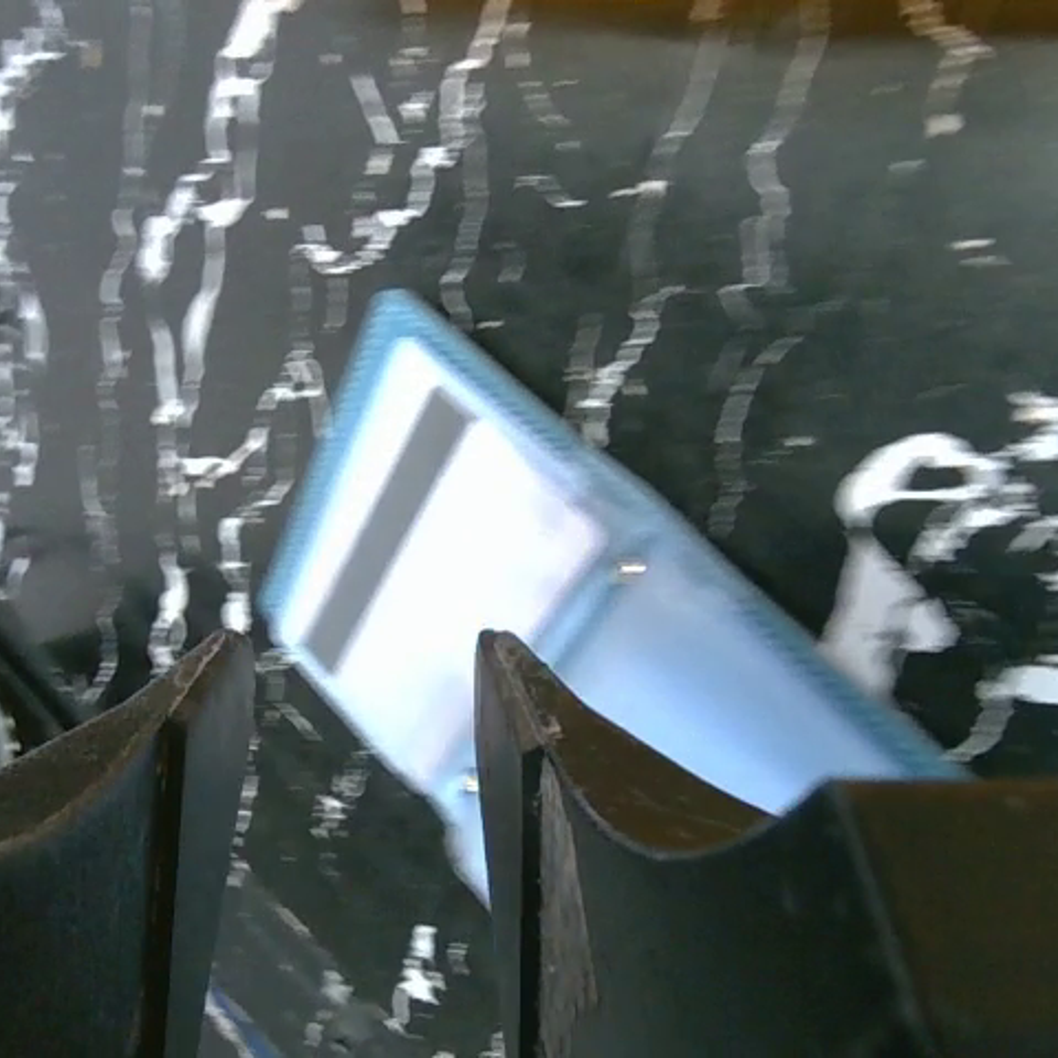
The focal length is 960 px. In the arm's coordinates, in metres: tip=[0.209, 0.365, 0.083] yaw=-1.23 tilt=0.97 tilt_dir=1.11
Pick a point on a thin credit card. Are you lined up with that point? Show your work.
Thin credit card: pixel (472, 527)
Where the gripper would land if lowered straight down: (568, 578)
Gap right in the image ~ -0.023 m
Gap up in the image ~ 0.007 m
Image right, in the arm's axes = (cos(yaw), sin(yaw)) = (cos(-1.23), sin(-1.23)) = (0.334, -0.942)
Image up, in the arm's axes = (-sin(yaw), cos(yaw)) = (0.942, 0.334)
Move = gap right * image right + gap up * image up = -0.023 * (0.334, -0.942) + 0.007 * (0.942, 0.334) = (-0.001, 0.024) m
New position = tip + move = (0.209, 0.365) + (-0.001, 0.024) = (0.208, 0.389) m
Length of the move = sqrt((-0.001)**2 + 0.024**2) = 0.024 m
Lined up (within 0.02 m)? 0.024 >= 0.02, so no
